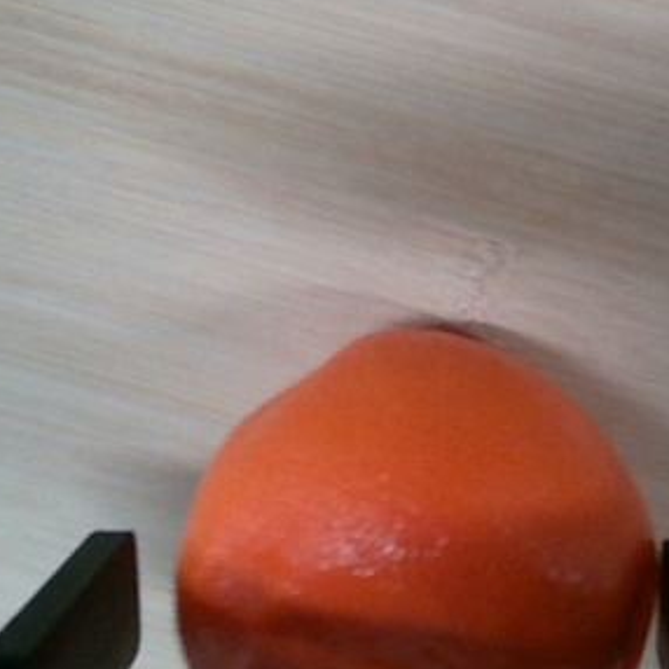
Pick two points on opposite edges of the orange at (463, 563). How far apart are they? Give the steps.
True size ~ 7.3 cm
Endpoints: (178, 563), (653, 563)
Size in pixels = 653 - 178 = 475 px
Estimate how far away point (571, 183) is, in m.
0.15
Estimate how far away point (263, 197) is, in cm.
16.1
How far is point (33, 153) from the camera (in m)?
0.16
